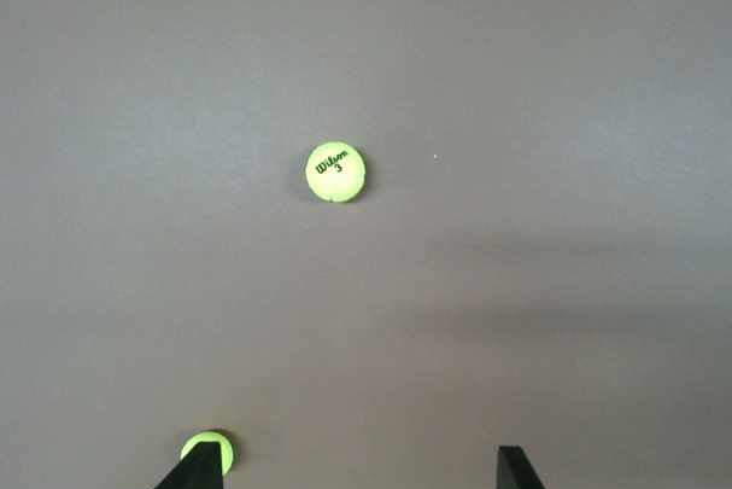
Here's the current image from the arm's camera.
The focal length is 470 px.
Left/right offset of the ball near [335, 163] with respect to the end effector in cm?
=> Roughly 5.0 centimetres to the left.
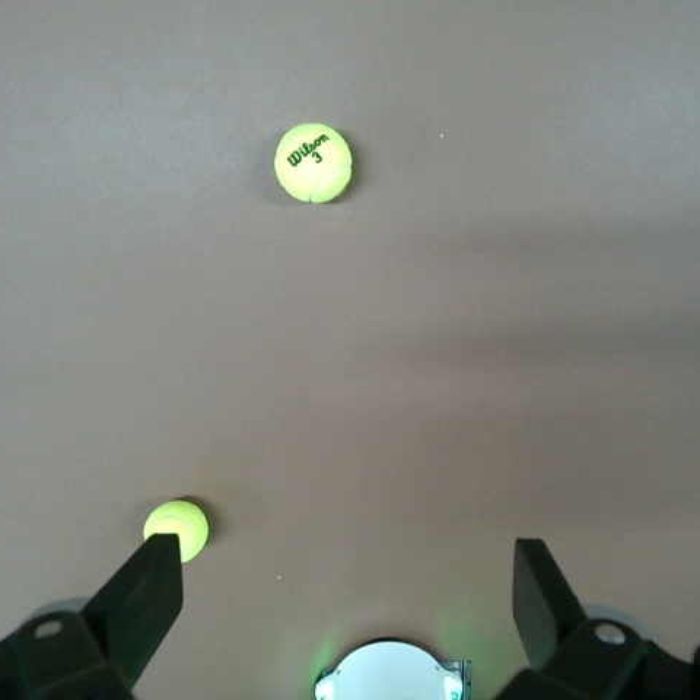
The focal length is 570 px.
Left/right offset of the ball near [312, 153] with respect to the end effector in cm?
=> Roughly 5.1 centimetres to the left.
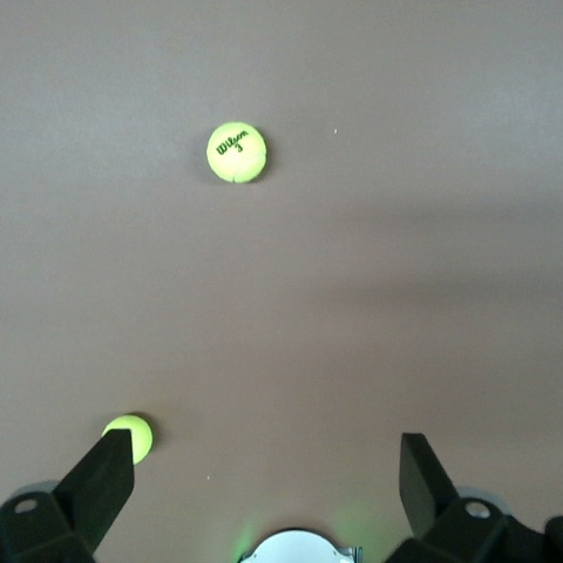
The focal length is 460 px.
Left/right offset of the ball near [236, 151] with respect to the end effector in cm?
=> Roughly 5.6 centimetres to the left.
